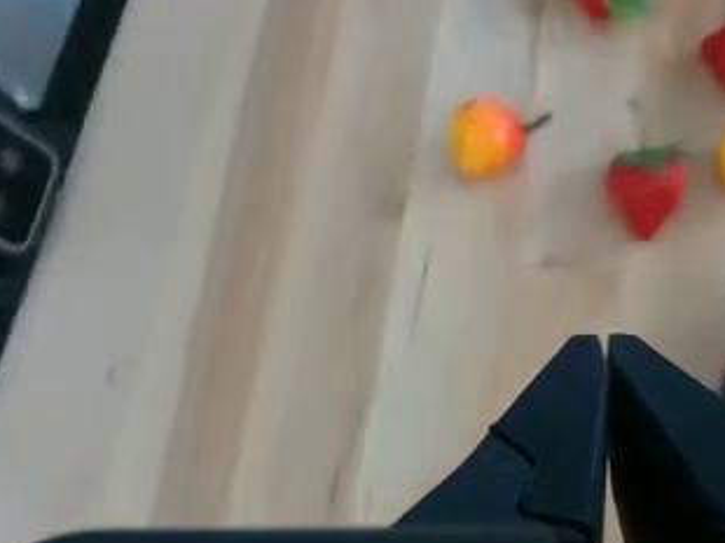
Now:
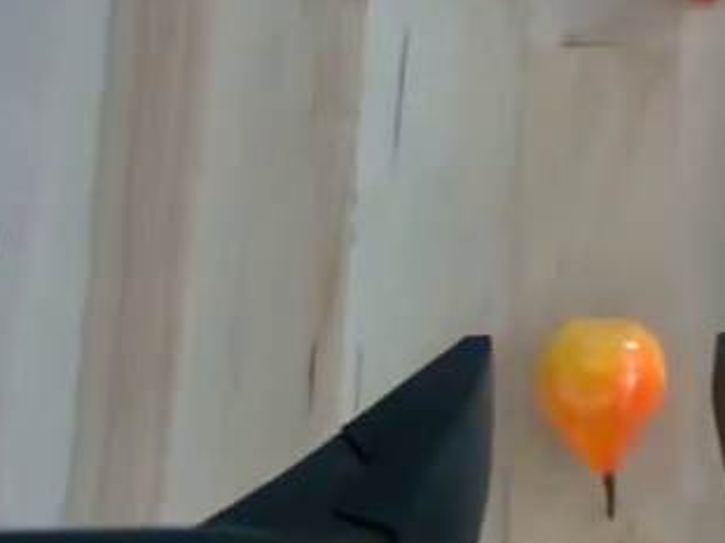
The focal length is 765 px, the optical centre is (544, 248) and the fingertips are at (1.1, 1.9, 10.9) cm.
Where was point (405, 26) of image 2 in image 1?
[428, 245]
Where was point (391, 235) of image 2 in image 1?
[404, 393]
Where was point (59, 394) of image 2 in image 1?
[143, 495]
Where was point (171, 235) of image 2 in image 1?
[242, 382]
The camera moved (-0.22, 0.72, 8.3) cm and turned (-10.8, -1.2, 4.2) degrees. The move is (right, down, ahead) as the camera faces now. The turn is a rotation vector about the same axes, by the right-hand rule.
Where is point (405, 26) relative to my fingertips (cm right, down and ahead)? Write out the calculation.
Same point in image 1: (428, 245)
Lens distortion: small
Corrected for the turn = (428, 245) rotated by (10.8, 1.2, -4.2) degrees = (437, 107)
Disparity in y = 107 - 26 = 81 px
Pixels from centre = 107 - 248 = -141 px
Depth = (focal length × move down - pixels from centre × move ahead) / disparity = (765 × 0.72 - (-141) × 8.3) / 81 = (550.8 - (-1170.3)) / 81 = 1721.1 / 81 = 21.2 cm
Right of the camera = (x - centre x) × depth / focal length = (405 - 544) × 21.2 / 765 = -3.9 cm
Down from the camera = (y - centre y) × depth / focal length = (26 - 248) × 21.2 / 765 = -6.2 cm
Offset = (right, down, depth) - fingertips = (-3.9, -6.2, 21.2) - (1.1, 1.9, 10.9) = (-5.0, -8.1, 10.3) cm
Is that point where the fingertips would close? no
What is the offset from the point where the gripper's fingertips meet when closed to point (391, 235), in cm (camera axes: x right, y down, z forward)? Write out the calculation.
Same point in image 1: (404, 393)
Lens distortion: small
Corrected for the turn = (404, 393) rotated by (10.8, 1.2, -4.2) degrees = (428, 256)
Disparity in x = 428 - 391 = 37 px
Pixels from centre = 428 - 544 = -116 px
Depth = (focal length × move right - pixels from centre × move ahead) / disparity = (765 × (-0.22) - (-116) × 8.3) / 37 = (-168.3 - (-962.8)) / 37 = 794.5 / 37 = 21.5 cm
Right of the camera = (x - centre x) × depth / focal length = (391 - 544) × 21.5 / 765 = -4.3 cm
Down from the camera = (y - centre y) × depth / focal length = (235 - 248) × 21.5 / 765 = -0.4 cm
Offset = (right, down, depth) - fingertips = (-4.3, -0.4, 21.5) - (1.1, 1.9, 10.9) = (-5.4, -2.3, 10.6) cm
Is that point where the fingertips would close? no
